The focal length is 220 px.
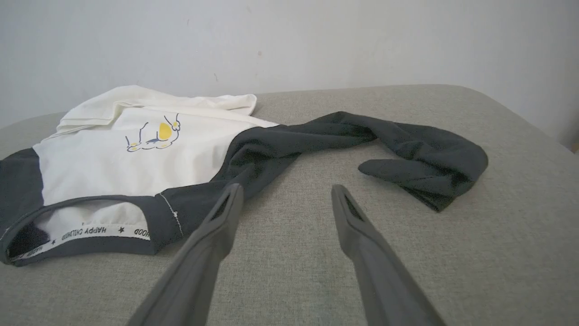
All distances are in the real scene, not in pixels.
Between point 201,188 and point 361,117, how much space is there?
175 mm

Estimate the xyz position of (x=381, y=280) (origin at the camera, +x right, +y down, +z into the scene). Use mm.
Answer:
(27, 34, 63)

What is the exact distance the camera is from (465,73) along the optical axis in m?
0.532

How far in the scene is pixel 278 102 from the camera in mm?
379

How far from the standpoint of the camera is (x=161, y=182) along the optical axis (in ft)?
0.746

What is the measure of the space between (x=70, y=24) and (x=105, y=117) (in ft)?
1.357

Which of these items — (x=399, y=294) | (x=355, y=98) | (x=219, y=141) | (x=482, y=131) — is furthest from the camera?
(x=355, y=98)

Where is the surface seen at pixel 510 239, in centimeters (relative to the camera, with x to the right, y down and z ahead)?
(17.5, 6.1, 16.7)

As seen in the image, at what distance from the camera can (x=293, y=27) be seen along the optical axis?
19.51 inches

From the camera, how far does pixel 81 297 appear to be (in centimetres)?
16.1

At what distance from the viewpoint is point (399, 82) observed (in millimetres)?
557

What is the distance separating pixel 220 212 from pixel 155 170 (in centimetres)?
19.4

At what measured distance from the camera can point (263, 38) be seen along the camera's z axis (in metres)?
0.513

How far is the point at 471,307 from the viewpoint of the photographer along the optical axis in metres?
0.138

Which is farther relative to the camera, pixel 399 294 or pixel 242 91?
pixel 242 91

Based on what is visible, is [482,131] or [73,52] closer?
[482,131]

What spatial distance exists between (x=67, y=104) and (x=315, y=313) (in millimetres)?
905

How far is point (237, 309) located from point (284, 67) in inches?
20.70

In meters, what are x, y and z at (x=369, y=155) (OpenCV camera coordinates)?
(0.089, -0.007, 0.244)

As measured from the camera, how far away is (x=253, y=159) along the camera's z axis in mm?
225

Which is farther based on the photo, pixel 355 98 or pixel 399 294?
pixel 355 98

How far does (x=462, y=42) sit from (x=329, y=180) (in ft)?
1.752

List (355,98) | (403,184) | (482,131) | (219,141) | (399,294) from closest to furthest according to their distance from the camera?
(399,294)
(403,184)
(219,141)
(482,131)
(355,98)
